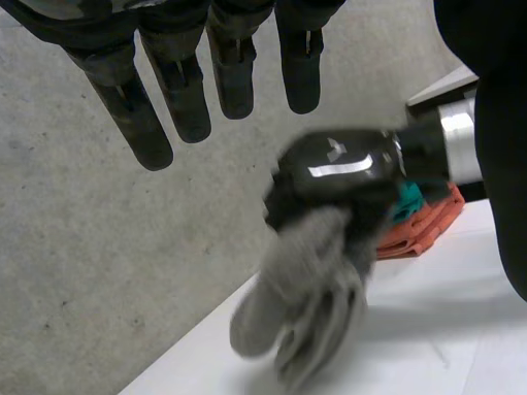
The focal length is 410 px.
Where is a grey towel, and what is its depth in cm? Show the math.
Location: (306, 298)
Edge pixels: (262, 265), (355, 324)
Size in pixels = sqrt((355 - 262)**2 + (324 - 265)**2) = 110 px
Actual size ~ 10.1 cm
Distance from the camera = focal length * actual size / size in pixels = 410 * 10.1 / 110 = 37.6 cm
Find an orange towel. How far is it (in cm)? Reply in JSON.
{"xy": [415, 236], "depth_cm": 61.7}
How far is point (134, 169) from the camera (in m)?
0.729
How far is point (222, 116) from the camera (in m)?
0.906
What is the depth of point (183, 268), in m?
0.779
